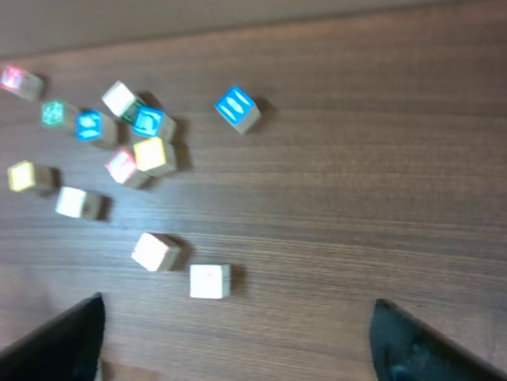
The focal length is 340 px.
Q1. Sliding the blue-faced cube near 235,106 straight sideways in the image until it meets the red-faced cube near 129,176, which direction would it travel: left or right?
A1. left

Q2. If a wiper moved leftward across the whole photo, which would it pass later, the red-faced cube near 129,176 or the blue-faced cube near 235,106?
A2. the red-faced cube

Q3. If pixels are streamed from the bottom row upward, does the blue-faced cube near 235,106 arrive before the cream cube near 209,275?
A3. no

